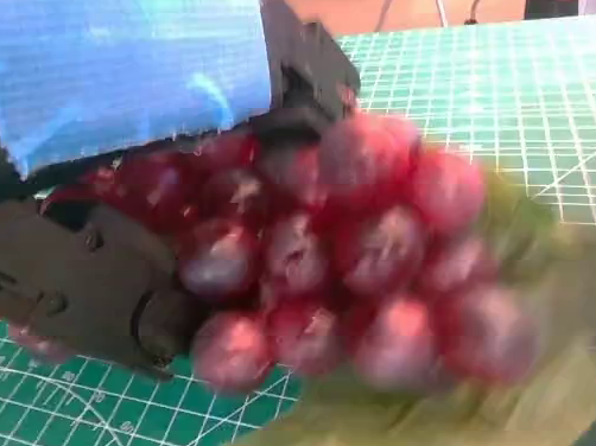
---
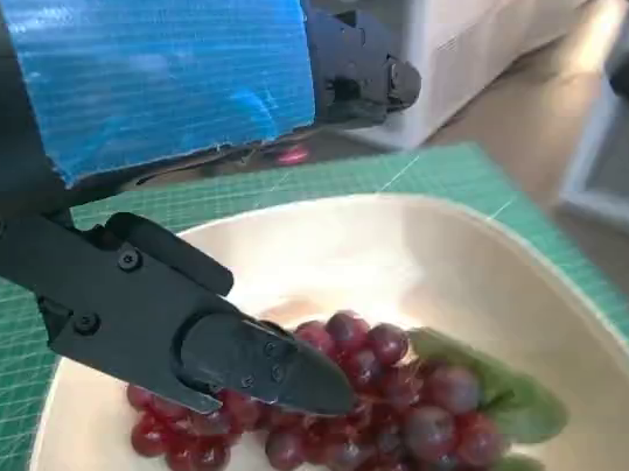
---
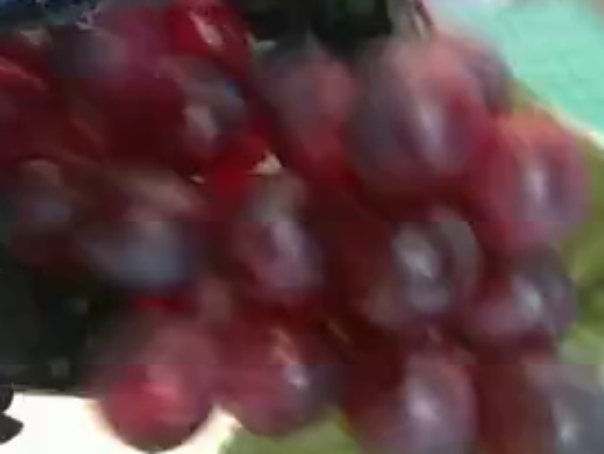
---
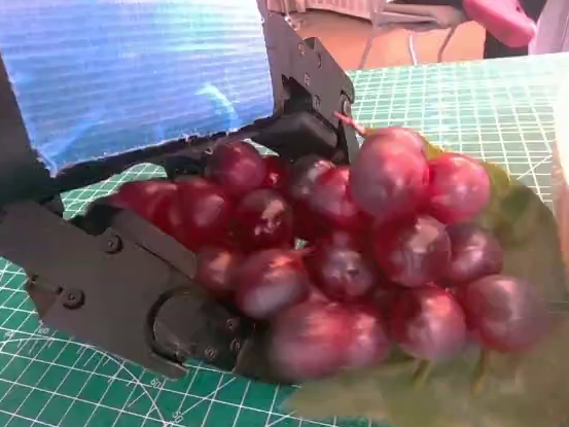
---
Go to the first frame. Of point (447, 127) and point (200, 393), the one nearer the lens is point (200, 393).
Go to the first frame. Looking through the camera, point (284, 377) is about 13.2 cm away.
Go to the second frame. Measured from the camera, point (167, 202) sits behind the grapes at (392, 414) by 21.6 cm.
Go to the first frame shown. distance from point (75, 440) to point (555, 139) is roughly 21.2 cm
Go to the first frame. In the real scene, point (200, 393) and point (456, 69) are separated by 22.4 cm, point to point.
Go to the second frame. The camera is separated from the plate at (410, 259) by 28.7 cm.
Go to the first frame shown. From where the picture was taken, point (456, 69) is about 26.7 cm away.
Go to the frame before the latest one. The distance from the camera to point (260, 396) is 9.9 cm.
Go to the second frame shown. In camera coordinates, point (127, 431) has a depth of 19.7 cm.
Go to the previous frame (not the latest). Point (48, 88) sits 11.6 cm from the camera.
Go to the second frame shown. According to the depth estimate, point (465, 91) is 166.7 cm from the camera.
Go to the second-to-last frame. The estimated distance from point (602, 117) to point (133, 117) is 29.9 cm.
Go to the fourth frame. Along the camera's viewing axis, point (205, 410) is 11.9 cm out.
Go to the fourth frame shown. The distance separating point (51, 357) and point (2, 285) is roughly 6.2 cm.
